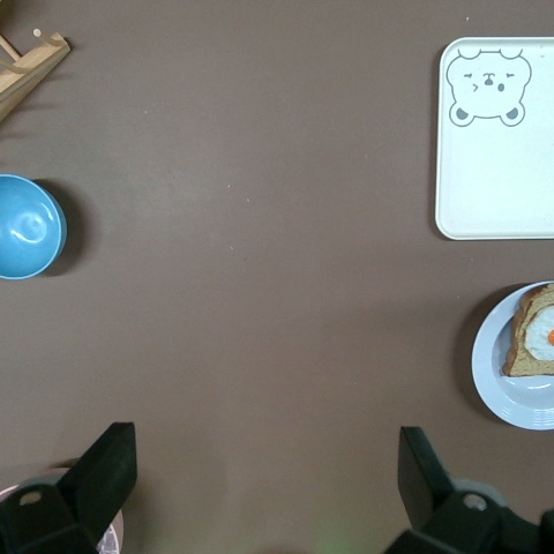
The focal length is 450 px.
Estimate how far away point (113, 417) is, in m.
0.668
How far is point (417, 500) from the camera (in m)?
0.127
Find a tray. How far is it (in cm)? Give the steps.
Position in the image: (551, 124)
Edge pixels: (548, 38), (548, 237)
Span in the image = 237 - 38 = 199 px
Real span ~ 26.7 cm
Distance from the camera = focal length * real span / span in the image = 450 * 26.7 / 199 = 60.4 cm
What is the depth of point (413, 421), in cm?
67.8
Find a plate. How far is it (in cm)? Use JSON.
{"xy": [540, 403], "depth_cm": 65.2}
